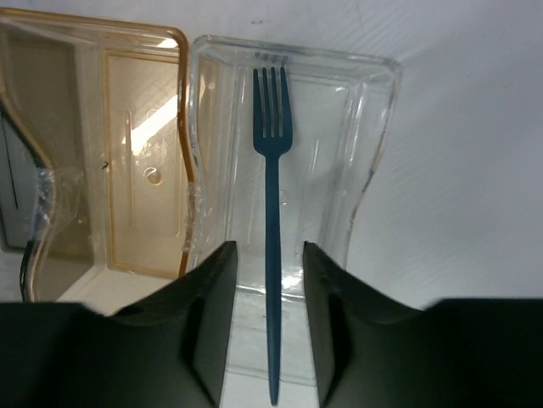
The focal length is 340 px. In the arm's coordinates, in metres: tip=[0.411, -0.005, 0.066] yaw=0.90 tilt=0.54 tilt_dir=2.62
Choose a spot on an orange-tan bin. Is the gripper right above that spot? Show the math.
Orange-tan bin: pixel (182, 102)
Going straight down, the gripper lands at: (274, 222)
Gap right in the image ~ -0.056 m
Gap up in the image ~ 0.061 m
Image right, in the arm's axes = (cos(yaw), sin(yaw)) = (cos(0.90), sin(0.90)) = (0.622, 0.783)
Image up, in the arm's axes = (-sin(yaw), cos(yaw)) = (-0.783, 0.622)
Move = gap right * image right + gap up * image up = -0.056 * (0.622, 0.783) + 0.061 * (-0.783, 0.622) = (-0.083, -0.006) m
Target = tip + move = (0.411, -0.005) + (-0.083, -0.006) = (0.328, -0.011) m
Length of the move = sqrt((-0.083)**2 + (-0.006)**2) = 0.083 m
Lined up (within 0.02 m)? 0.083 >= 0.02, so no
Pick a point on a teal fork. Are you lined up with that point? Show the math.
Teal fork: pixel (271, 170)
Going straight down, the gripper lands at: (274, 222)
Gap right in the image ~ -0.004 m
Gap up in the image ~ 0.024 m
Image right, in the arm's axes = (cos(yaw), sin(yaw)) = (cos(0.90), sin(0.90)) = (0.622, 0.783)
Image up, in the arm's axes = (-sin(yaw), cos(yaw)) = (-0.783, 0.622)
Move = gap right * image right + gap up * image up = -0.004 * (0.622, 0.783) + 0.024 * (-0.783, 0.622) = (-0.021, 0.012) m
Target = tip + move = (0.411, -0.005) + (-0.021, 0.012) = (0.390, 0.007) m
Length of the move = sqrt((-0.021)**2 + 0.012**2) = 0.024 m
Lined up (within 0.02 m)? 0.024 >= 0.02, so no
